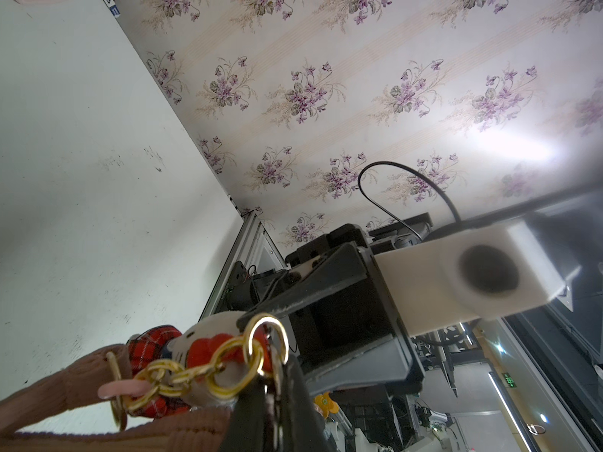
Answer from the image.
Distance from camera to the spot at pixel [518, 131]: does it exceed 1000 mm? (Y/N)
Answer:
N
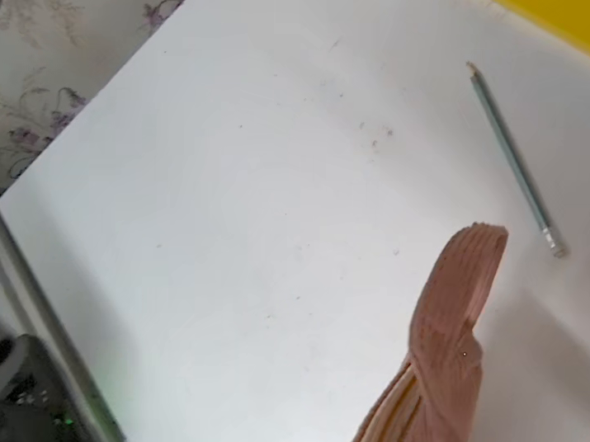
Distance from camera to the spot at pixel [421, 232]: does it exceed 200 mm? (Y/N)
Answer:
Y
